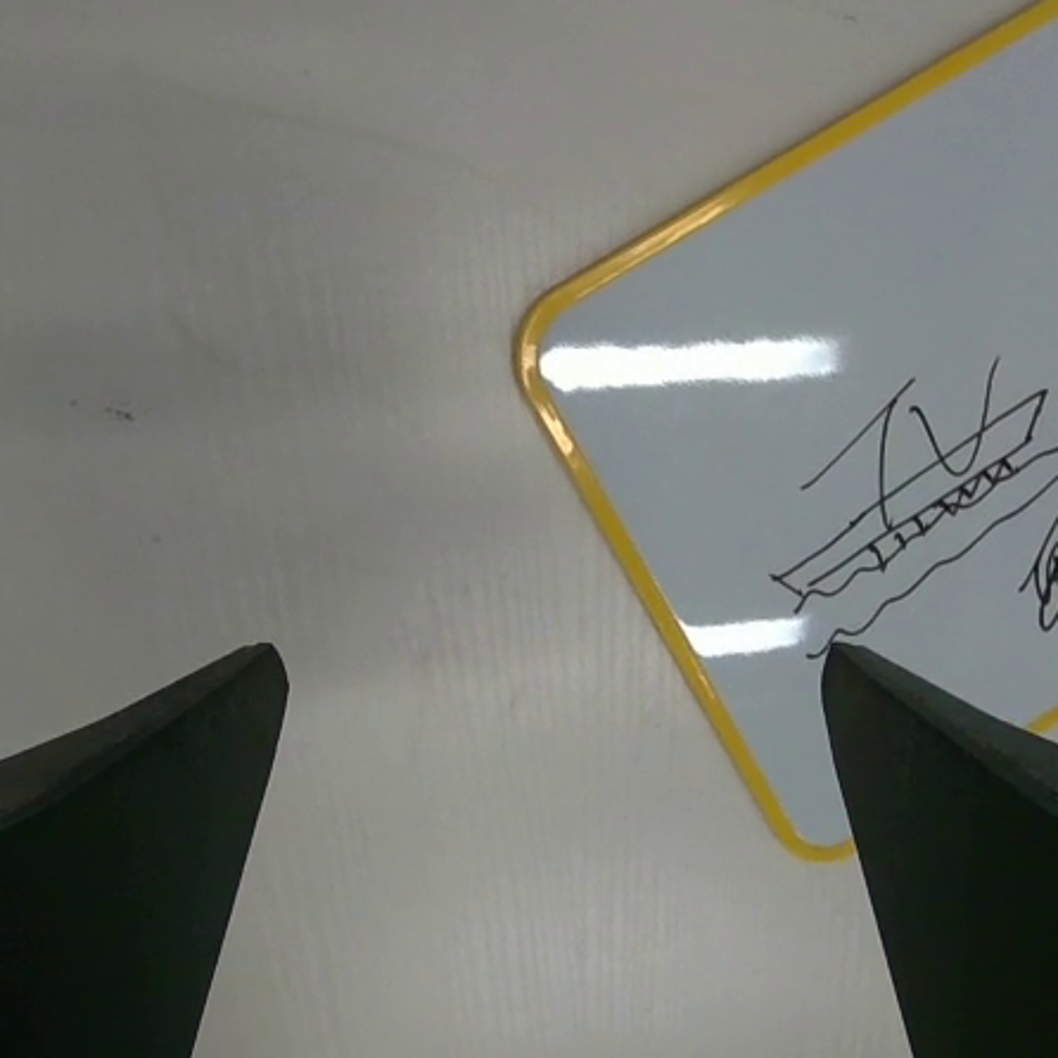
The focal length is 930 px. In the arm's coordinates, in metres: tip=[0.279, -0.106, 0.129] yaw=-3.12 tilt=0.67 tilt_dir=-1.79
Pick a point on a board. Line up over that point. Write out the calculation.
Board: pixel (947, 397)
Where the gripper would land: (477, 516)
Offset right in the picture ≈ 0.144 m
Offset up in the picture ≈ 0.032 m
Picture right, in the arm's axes = (cos(yaw), sin(yaw)) = (cos(-3.12), sin(-3.12)) = (-1.000, -0.022)
Picture up, in the arm's axes = (-sin(yaw), cos(yaw)) = (0.022, -1.000)
Move = offset right × picture right + offset up × picture up = 0.144 × (-1.000, -0.022) + 0.032 × (0.022, -1.000) = (-0.143, -0.035) m
Goal = tip + move = (0.279, -0.106) + (-0.143, -0.035) = (0.136, -0.141) m
Distance to move = √((-0.143)² + (-0.035)²) = 0.147 m
Lined up to begin with (within 0.02 m)? 0.147 ≥ 0.02, so no
